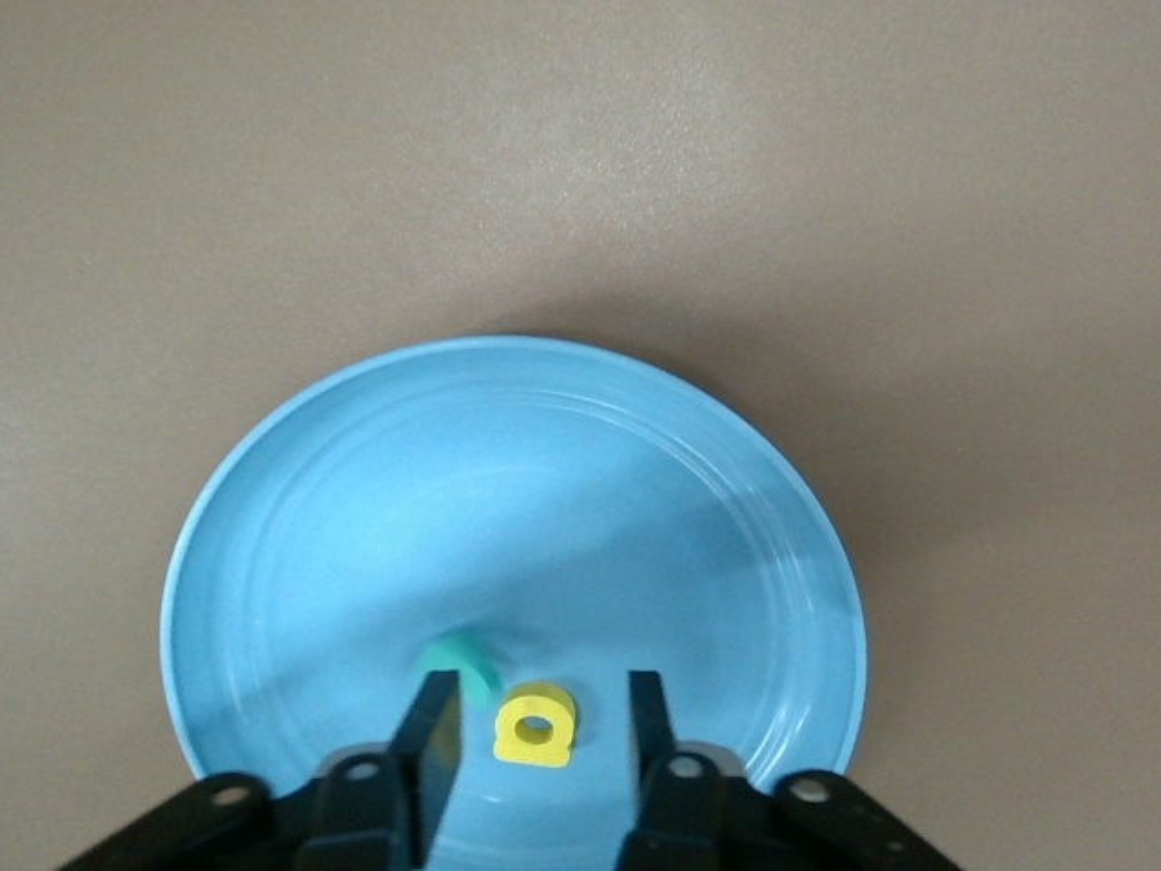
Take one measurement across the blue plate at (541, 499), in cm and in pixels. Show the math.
Real size ≈ 18.8 cm
Opposite edges: (164, 603), (858, 603)
Size in the image = 858 - 164 = 694 px
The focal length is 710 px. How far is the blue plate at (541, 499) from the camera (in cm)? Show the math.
Distance from the camera = focal length * real size / size in the image = 710 * 18.8 / 694 = 19.2 cm
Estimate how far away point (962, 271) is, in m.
0.191
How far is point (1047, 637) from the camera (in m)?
0.218
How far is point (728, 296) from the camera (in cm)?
19.4
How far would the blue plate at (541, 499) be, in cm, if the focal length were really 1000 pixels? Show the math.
Distance from the camera = focal length * real size / size in the image = 1000 * 18.8 / 694 = 27.1 cm
